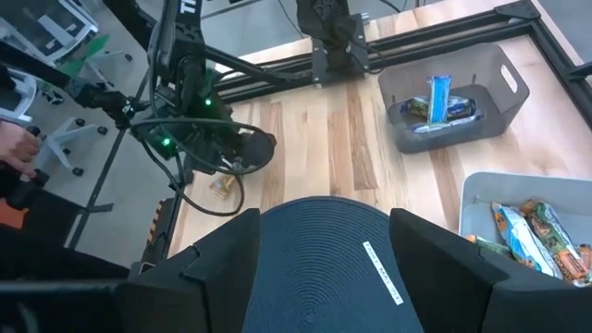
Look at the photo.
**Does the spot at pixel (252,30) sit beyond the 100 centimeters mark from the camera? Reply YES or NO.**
YES.

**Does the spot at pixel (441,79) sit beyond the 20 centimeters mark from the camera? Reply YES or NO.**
YES.

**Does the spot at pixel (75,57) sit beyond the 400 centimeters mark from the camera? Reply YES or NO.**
NO.

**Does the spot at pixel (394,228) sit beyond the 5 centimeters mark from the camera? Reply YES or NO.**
YES.

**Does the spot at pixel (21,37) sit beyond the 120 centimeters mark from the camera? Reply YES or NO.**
YES.

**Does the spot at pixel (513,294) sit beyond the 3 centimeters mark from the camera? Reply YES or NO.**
YES.

